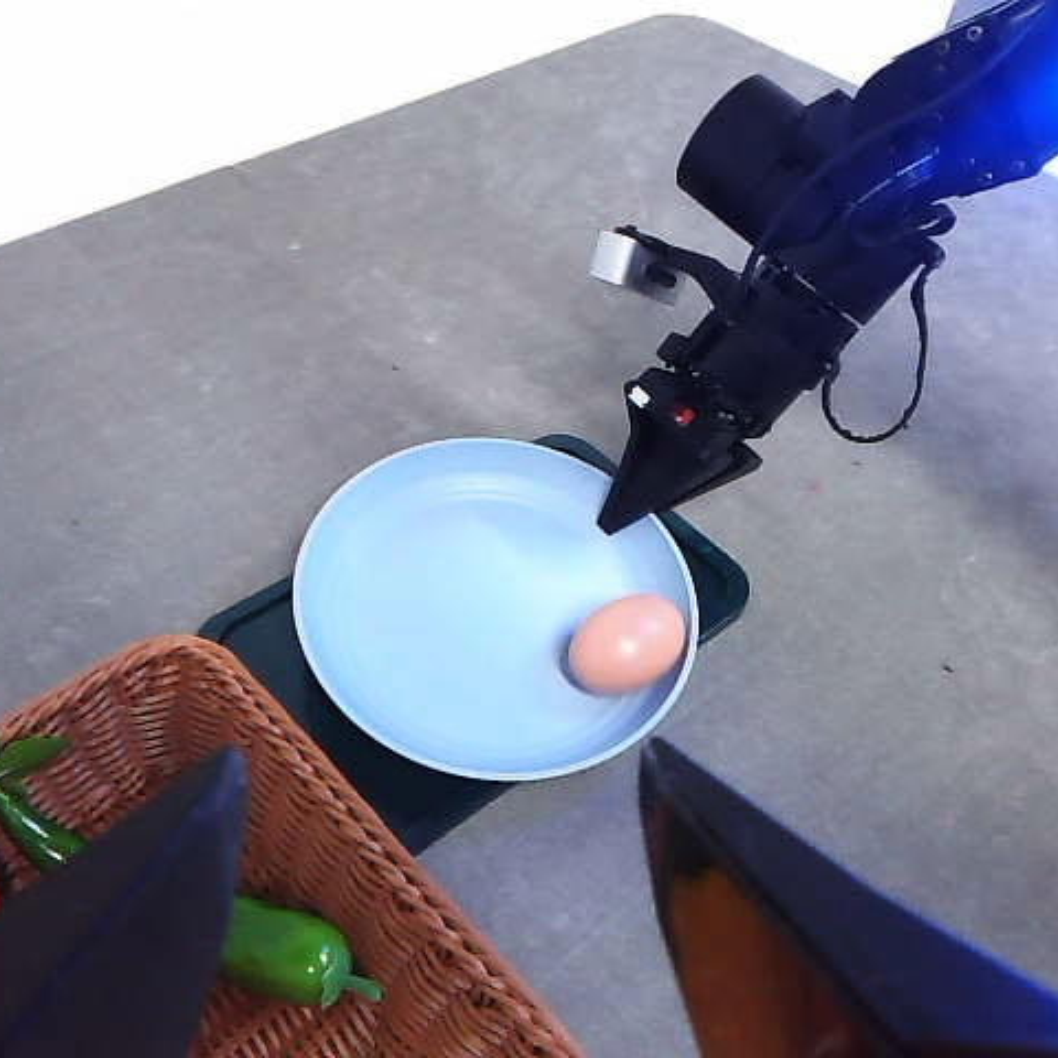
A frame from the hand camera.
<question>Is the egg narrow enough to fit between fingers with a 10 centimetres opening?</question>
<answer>Yes</answer>
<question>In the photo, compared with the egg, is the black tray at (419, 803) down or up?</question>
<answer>down</answer>
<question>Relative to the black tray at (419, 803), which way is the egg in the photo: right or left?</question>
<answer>right</answer>
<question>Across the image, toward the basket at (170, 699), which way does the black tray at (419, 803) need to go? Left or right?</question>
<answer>left</answer>
